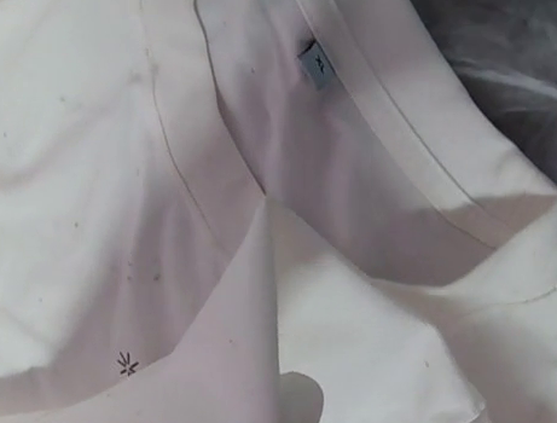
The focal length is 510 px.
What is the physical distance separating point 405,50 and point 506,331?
99 mm

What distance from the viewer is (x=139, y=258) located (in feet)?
0.695

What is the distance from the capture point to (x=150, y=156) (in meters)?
0.199

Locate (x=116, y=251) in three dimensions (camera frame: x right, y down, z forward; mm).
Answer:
(-71, 18, 216)

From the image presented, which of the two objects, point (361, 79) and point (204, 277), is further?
point (204, 277)

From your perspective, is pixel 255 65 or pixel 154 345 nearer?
pixel 255 65

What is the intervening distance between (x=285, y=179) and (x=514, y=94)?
3.29 inches

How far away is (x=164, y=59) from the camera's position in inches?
7.40

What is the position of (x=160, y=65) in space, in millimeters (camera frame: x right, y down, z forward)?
(-46, -56, 189)

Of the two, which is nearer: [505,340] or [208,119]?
[505,340]

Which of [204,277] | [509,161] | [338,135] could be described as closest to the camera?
[509,161]

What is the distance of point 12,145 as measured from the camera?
0.230 m

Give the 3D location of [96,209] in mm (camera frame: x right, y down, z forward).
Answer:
(-81, -1, 216)

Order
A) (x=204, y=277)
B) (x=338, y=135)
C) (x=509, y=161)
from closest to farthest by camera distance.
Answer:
(x=509, y=161), (x=338, y=135), (x=204, y=277)

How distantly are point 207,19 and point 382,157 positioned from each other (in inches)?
3.20

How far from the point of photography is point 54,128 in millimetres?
216

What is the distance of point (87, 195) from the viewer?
21.6cm

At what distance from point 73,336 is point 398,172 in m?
0.180

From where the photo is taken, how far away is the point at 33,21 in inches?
8.27

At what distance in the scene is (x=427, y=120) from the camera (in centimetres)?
15.8

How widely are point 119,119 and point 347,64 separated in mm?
97

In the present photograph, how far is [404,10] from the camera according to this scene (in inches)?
6.00

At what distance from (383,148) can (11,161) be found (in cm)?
18.4
